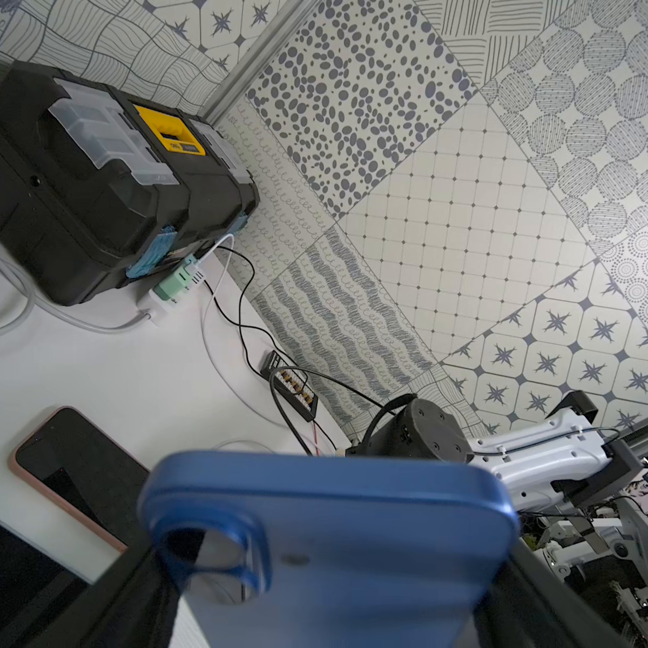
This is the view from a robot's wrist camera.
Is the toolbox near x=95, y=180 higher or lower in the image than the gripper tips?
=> Higher
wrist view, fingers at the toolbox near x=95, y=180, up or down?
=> Up
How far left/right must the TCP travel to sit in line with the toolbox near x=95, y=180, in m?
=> 0.240 metres to the left
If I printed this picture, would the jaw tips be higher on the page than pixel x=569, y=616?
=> Yes
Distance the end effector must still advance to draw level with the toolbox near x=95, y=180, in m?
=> 0.336 metres
